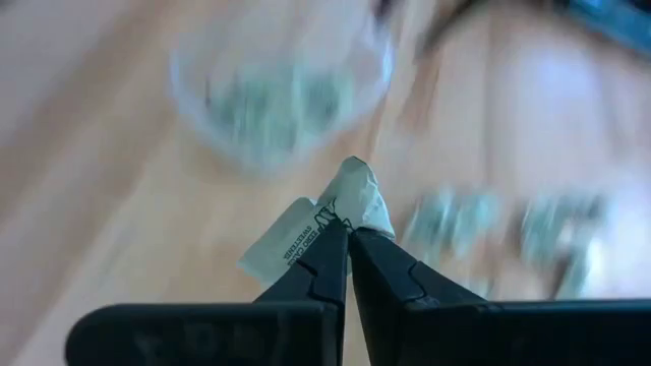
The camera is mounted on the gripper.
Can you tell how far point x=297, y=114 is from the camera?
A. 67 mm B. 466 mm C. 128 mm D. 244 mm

D

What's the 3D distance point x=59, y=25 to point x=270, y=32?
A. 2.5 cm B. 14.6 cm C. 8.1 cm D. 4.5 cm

B

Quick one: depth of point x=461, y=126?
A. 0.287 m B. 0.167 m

A

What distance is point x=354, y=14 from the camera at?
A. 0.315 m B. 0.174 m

A

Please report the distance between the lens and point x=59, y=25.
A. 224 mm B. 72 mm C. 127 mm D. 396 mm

A

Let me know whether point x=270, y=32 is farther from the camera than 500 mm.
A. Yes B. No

B

